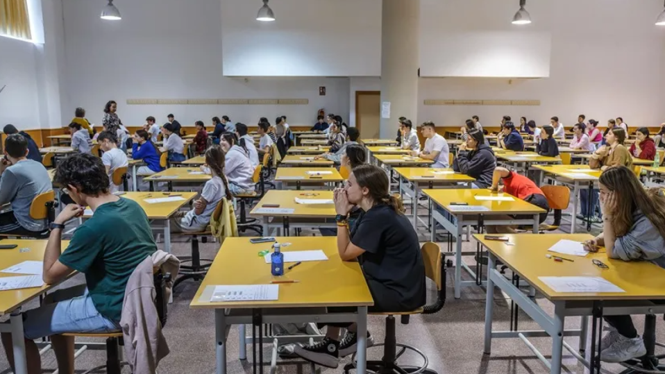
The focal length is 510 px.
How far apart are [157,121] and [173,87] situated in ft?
4.09

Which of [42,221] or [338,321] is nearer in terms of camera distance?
[338,321]

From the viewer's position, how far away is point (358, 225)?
9.09 feet

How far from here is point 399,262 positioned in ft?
8.74

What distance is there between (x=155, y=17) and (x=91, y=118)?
381 centimetres

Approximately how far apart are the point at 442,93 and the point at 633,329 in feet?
47.6

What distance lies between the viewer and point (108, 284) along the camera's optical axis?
2.44 metres

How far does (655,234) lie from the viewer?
2732 millimetres

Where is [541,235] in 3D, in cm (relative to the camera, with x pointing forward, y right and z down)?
(347, 143, 33)

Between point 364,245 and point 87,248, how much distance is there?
132 centimetres

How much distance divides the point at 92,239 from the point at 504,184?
403 centimetres

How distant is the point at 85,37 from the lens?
52.0ft

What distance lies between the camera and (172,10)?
15946 millimetres

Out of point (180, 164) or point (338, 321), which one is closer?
point (338, 321)

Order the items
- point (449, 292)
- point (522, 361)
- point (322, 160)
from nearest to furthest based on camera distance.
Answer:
1. point (522, 361)
2. point (449, 292)
3. point (322, 160)

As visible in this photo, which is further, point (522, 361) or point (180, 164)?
point (180, 164)

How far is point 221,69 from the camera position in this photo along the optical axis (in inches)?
646

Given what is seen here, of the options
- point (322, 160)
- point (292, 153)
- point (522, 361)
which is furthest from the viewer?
point (292, 153)

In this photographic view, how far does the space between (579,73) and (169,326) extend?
1674 centimetres

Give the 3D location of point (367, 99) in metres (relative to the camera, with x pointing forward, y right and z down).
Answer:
(16.30, 1.13, -2.80)

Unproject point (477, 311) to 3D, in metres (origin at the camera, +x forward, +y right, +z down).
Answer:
(4.10, 1.17, 1.01)

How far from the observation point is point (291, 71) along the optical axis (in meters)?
15.1

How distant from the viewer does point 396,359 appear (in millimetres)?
3183
